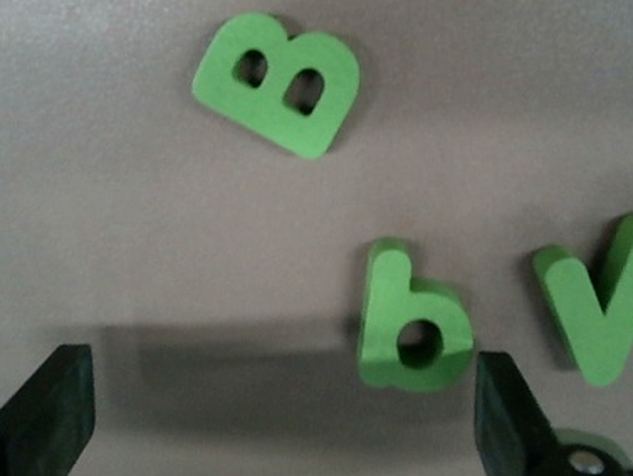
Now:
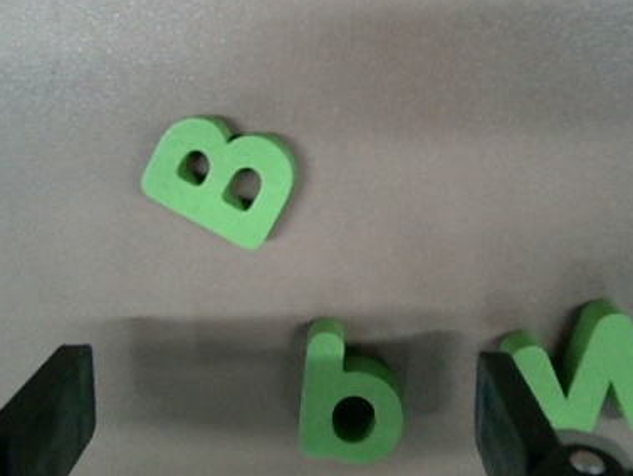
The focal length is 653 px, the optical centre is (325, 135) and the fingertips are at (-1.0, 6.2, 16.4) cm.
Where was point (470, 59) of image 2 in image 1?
out of view
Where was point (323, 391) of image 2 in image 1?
[387, 313]
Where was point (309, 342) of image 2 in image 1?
[374, 260]
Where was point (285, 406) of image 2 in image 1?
[342, 337]
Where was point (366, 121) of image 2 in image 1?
[435, 23]
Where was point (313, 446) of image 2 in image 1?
[375, 373]
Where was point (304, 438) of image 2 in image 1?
[366, 364]
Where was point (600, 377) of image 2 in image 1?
out of view
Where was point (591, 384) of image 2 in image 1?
[631, 298]
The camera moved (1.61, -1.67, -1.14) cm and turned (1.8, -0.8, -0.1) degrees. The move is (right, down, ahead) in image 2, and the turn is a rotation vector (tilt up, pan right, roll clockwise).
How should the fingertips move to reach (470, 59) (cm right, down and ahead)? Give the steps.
Match in image 1: out of view, so can't triangulate
Depth: about 14.7 cm
Right of the camera = (x - centre x) * depth / focal length = (470 - 325) * 14.7 / 653 = 3.3 cm
Down from the camera = (y - centre y) * depth / focal length = (59 - 135) * 14.7 / 653 = -1.7 cm
From the fingertips = (right, down, depth) - fingertips = (3.3, -1.7, 14.7) - (-1.0, 6.2, 16.4) = (4.3, -7.9, -1.7) cm
Would closing now pinch that exact spot? no
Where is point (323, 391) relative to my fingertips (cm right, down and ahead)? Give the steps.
Match in image 1: (387, 313)
Lens distortion: small
With the camera's turn undone = (387, 313) rotated by (-1.8, 0.8, 0.1) degrees = (396, 336)
Parallax in x = 396 - 323 = 73 px
Pixels from centre = 396 - 325 = 71 px
Depth = (focal length * move right - pixels from centre * move ahead) / parallax = (653 * 1.61 - 71 * (-1.14)) / 73 = (1051.33 - (-80.94)) / 73 = 1132.27 / 73 = 15.5 cm
Right of the camera = (x - centre x) * depth / focal length = (323 - 325) * 15.5 / 653 = 0.0 cm
Down from the camera = (y - centre y) * depth / focal length = (391 - 135) * 15.5 / 653 = 6.1 cm
From the fingertips = (right, down, depth) - fingertips = (0.0, 6.1, 15.5) - (-1.0, 6.2, 16.4) = (1.0, -0.1, -0.9) cm
Would closing now pinch that exact spot? yes
